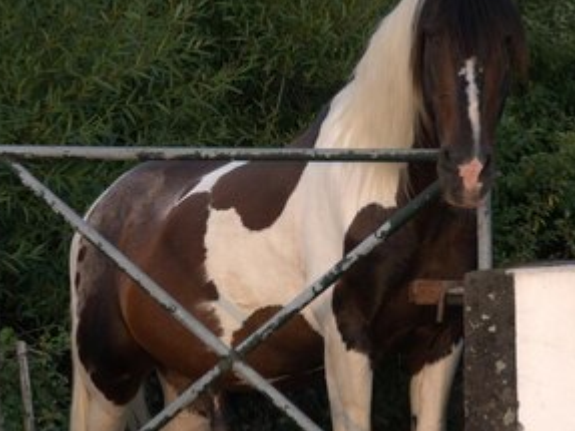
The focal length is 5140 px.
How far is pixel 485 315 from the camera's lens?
1242cm

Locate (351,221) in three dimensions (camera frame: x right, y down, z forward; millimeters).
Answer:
(211, 20, 16939)

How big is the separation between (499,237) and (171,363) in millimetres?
4267

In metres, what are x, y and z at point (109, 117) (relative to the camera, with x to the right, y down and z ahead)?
(-0.79, -0.44, 22.87)

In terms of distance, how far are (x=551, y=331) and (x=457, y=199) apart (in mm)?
2168

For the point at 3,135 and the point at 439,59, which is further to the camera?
the point at 3,135

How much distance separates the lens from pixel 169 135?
23904mm

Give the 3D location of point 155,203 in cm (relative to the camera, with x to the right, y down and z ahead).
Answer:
(-51, -5, 1979)

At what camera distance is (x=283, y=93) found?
83.5 feet

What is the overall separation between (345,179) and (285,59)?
7.96 meters

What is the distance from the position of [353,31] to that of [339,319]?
811 cm

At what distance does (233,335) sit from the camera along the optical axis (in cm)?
1869

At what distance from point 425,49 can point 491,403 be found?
12.0 ft

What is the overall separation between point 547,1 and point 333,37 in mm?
1870

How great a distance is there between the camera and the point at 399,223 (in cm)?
1288

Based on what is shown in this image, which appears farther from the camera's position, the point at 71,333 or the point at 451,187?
the point at 71,333

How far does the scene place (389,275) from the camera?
16736mm

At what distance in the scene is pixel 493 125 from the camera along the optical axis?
14924 mm

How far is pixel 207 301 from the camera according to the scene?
739 inches

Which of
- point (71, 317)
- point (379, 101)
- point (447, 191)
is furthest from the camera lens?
point (71, 317)

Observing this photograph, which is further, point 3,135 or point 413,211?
point 3,135

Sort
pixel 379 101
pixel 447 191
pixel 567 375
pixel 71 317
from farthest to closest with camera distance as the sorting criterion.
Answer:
pixel 71 317, pixel 379 101, pixel 447 191, pixel 567 375

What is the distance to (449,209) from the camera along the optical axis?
16.5m
